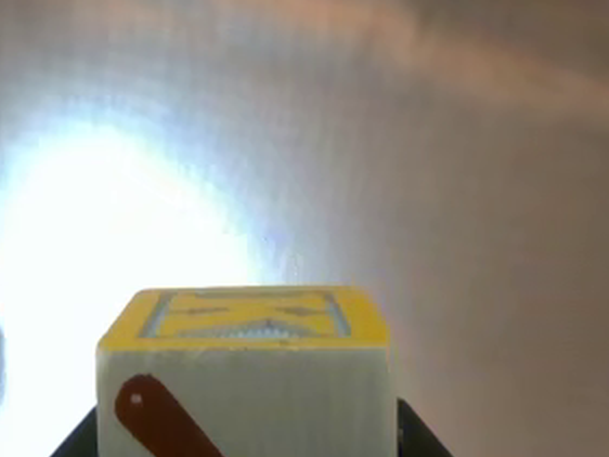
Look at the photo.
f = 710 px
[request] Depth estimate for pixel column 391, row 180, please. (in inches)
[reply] 7.7
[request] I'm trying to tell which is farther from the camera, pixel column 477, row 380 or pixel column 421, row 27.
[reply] pixel column 477, row 380
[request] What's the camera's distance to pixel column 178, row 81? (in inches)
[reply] 7.4
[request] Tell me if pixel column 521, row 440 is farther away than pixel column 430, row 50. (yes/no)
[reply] yes
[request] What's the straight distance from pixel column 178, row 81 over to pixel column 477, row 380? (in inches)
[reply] 4.9
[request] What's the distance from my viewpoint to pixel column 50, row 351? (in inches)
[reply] 8.6
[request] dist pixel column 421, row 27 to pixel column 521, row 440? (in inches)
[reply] 5.1
